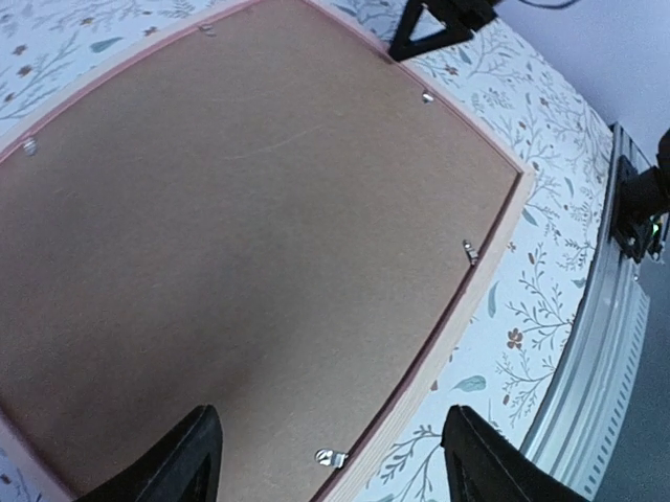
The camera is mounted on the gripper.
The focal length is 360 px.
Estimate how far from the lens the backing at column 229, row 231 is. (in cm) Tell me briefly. 21.0 centimeters, roughly.
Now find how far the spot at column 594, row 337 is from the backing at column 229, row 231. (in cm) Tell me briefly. Around 34.4 centimeters, point to point.
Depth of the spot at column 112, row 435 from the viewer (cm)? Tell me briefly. 14.8 centimeters.
